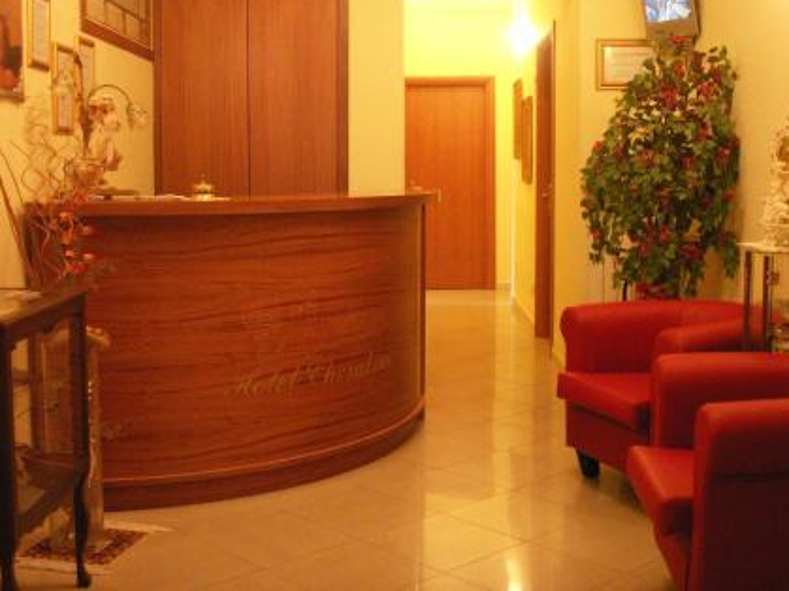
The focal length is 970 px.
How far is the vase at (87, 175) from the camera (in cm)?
355.9
